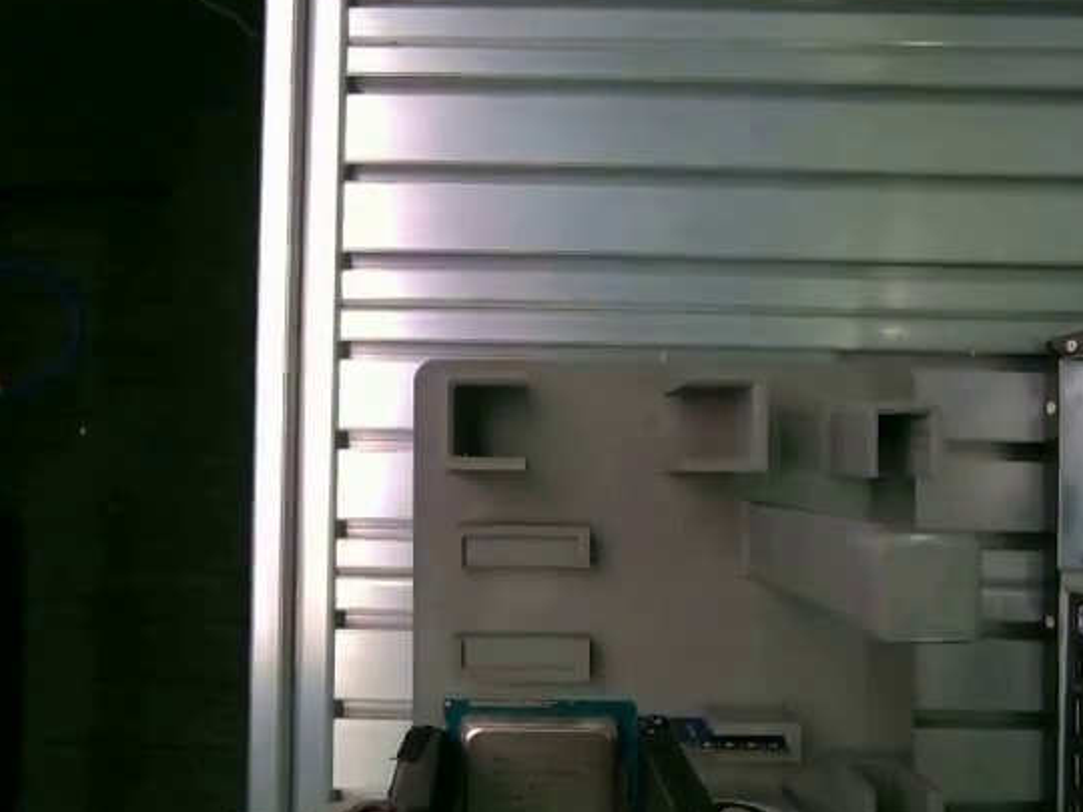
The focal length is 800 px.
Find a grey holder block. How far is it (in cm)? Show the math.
Pixel: (905, 586)
Opposite edges: (854, 622), (869, 524)
Apparent size = √((869 − 854)² + (622 − 524)²) = 99 px
Physical size ≈ 2.7 cm
Distance from the camera = focal length × physical size / apparent size = 800 × 2.7 / 99 = 21.8 cm
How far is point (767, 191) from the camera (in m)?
0.35
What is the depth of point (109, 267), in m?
1.21
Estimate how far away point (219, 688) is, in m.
1.19
